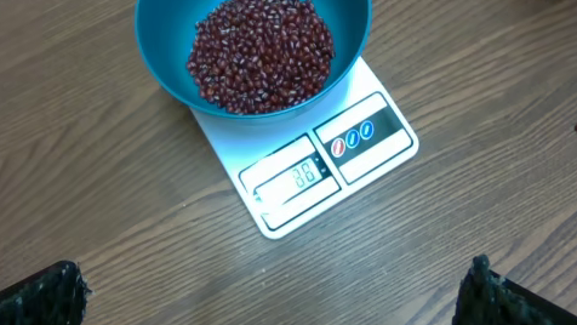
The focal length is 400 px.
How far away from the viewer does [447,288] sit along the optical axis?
1.047 ft

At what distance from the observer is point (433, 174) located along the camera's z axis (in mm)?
342

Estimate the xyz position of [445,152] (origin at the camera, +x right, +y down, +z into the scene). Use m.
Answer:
(0.136, -0.009, 0.346)

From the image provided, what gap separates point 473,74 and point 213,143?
0.802ft

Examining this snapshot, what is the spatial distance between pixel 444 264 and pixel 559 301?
0.090 metres

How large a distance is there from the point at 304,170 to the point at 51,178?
230 millimetres

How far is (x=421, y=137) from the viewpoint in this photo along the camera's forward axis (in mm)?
350

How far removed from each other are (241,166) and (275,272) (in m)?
0.090

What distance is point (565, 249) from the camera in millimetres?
325

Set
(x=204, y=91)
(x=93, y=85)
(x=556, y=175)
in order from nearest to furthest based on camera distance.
(x=204, y=91) < (x=556, y=175) < (x=93, y=85)

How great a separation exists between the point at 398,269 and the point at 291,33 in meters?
0.211

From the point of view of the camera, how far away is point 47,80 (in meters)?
0.376

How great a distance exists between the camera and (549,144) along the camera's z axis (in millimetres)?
346

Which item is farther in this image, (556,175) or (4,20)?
(4,20)

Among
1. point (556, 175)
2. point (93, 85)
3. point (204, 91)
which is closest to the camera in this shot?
point (204, 91)

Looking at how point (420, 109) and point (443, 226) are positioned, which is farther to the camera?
point (420, 109)

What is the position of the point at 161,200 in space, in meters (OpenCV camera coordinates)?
(-0.111, 0.033, 0.342)

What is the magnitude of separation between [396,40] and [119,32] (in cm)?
27.5

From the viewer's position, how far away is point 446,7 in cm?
38.2

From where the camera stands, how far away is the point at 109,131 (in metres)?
0.360

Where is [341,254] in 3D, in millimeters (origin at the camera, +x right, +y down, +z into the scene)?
(43, 75, 328)

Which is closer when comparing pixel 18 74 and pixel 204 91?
pixel 204 91

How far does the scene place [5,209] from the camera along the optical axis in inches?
13.55
